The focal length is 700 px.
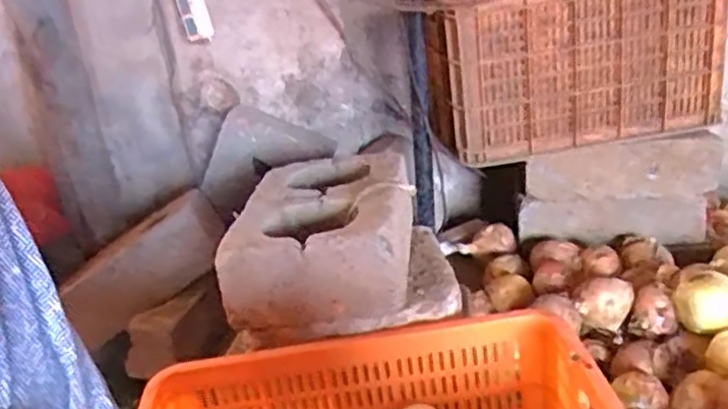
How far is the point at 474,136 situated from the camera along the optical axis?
4.250ft

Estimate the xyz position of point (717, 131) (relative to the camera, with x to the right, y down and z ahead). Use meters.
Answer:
(0.652, -0.134, 1.301)

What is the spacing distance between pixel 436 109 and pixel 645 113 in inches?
15.72

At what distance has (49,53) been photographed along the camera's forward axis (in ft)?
4.16

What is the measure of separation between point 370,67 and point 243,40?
0.29 metres

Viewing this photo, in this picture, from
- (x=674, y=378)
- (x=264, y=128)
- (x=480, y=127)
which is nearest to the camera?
(x=674, y=378)

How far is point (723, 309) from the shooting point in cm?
111.1

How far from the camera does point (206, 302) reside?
1224 millimetres

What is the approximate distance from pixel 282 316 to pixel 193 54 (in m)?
0.79

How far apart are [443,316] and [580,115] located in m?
0.55

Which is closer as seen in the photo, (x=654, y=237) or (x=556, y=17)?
(x=556, y=17)

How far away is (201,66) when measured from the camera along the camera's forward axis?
4.970 feet

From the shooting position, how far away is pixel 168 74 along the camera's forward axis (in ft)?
5.02

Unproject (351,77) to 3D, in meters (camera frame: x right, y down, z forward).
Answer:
(-0.030, -0.294, 1.637)

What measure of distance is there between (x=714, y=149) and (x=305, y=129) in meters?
0.82

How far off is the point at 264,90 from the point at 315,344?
0.80 m

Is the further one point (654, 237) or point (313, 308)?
point (654, 237)

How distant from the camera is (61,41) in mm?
1295

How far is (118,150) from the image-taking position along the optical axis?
160.5cm

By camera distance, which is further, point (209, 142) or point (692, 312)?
point (209, 142)

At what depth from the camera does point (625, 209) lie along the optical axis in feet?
4.62

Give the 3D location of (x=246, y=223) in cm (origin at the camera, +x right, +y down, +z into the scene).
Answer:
(-16.1, 2.6, 96.4)

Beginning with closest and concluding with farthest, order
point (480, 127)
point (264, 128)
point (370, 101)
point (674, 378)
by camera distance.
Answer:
point (674, 378) < point (480, 127) < point (264, 128) < point (370, 101)
